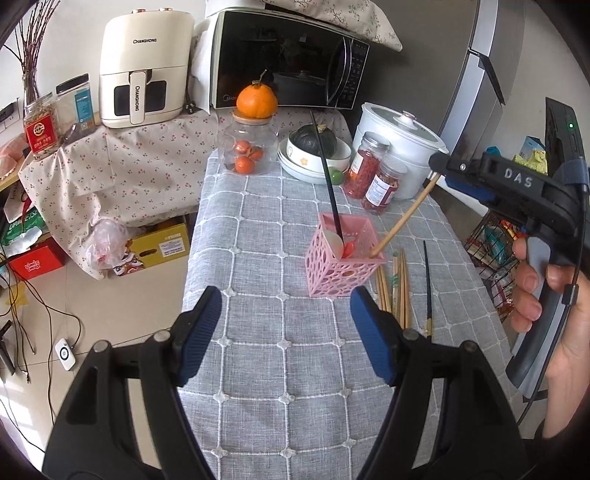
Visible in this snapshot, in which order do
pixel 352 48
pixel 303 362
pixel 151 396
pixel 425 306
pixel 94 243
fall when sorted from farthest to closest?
pixel 352 48 → pixel 94 243 → pixel 425 306 → pixel 303 362 → pixel 151 396

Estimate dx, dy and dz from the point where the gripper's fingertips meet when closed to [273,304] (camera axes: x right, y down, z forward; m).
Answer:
(-0.016, 0.060, 0.157)

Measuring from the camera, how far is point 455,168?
0.455 ft

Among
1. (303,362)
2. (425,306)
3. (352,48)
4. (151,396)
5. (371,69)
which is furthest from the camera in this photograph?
(371,69)

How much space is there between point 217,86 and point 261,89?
11.9 centimetres

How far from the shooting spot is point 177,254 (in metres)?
0.64

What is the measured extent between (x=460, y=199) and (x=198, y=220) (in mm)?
618

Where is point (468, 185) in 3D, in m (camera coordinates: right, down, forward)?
(0.149, -0.038, 0.137)

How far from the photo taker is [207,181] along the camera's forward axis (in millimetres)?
457

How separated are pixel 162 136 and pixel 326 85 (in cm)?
45.4

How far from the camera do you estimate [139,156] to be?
438 mm

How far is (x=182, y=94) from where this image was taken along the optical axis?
1.451 feet

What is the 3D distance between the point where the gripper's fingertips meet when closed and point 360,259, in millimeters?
137

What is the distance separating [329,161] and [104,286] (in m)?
0.72

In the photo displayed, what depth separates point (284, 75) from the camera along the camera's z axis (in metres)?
0.46

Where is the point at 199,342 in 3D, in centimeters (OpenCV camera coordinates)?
(-3.5, 4.5, 8.1)

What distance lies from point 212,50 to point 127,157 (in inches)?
12.27

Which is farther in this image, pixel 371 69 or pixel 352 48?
pixel 371 69

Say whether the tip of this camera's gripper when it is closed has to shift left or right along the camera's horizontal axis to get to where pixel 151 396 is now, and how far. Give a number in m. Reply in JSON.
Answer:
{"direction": "left", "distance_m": 0.039}

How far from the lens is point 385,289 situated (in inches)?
12.68

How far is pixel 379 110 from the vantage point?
480 mm

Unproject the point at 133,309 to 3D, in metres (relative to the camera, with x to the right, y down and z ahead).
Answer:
(-0.426, 0.218, 0.507)

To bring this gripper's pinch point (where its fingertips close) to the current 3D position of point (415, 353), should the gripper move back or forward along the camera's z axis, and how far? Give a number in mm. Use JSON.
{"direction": "back", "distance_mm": 66}

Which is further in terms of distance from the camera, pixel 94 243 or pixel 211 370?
pixel 94 243

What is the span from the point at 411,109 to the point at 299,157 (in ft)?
1.65

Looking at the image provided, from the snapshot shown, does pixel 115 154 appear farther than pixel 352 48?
No

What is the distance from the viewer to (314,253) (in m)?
0.30
